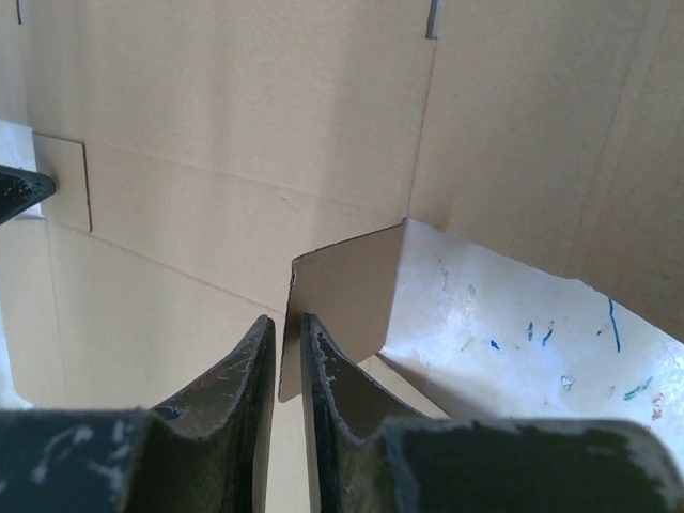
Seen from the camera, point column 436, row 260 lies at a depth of 17.7 cm.
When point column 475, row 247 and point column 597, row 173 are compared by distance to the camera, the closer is point column 597, row 173.
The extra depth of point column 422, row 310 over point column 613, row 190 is 4.2 cm.
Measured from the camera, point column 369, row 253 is 16.2 cm away.
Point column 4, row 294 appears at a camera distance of 36.2 cm.
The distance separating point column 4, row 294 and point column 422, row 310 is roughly 36.1 cm.
